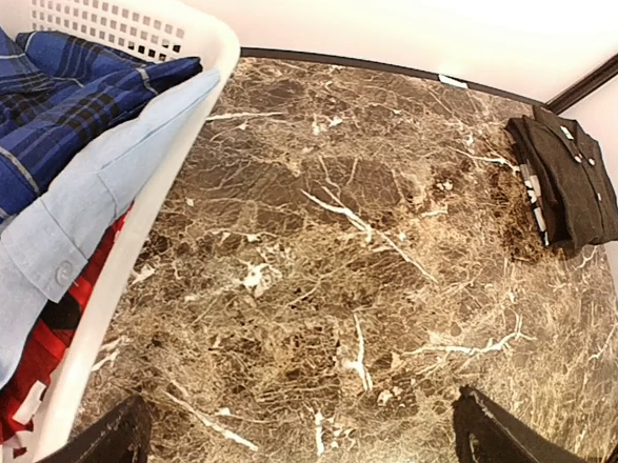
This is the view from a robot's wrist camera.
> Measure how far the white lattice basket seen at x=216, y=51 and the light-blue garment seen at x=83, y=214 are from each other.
Around 15.2 cm.
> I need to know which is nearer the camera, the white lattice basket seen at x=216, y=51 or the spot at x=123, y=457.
The spot at x=123, y=457.
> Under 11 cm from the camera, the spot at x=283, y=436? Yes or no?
No.
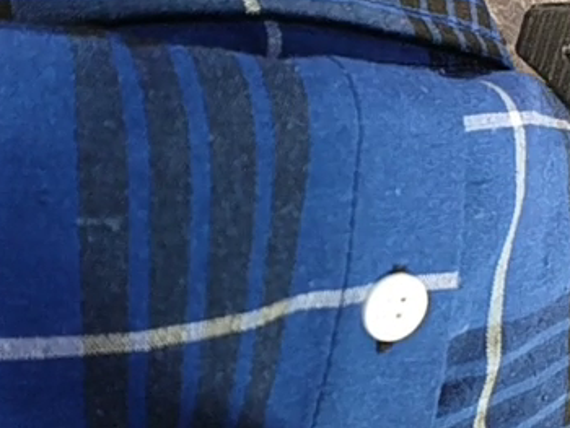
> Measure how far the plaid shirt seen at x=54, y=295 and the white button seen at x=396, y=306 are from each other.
Around 5.6 cm.
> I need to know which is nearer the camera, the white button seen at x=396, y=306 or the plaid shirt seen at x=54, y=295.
The plaid shirt.
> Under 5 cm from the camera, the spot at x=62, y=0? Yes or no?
No.
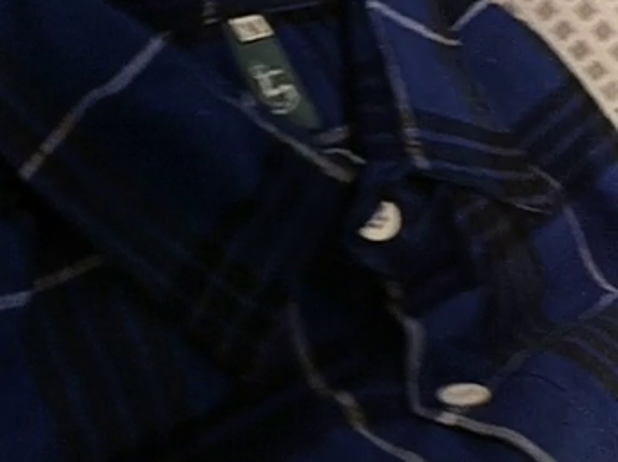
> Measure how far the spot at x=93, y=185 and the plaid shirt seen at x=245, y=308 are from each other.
Around 4.7 cm.
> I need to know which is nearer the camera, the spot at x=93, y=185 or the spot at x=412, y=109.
The spot at x=93, y=185.
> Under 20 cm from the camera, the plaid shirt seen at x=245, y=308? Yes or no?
Yes.
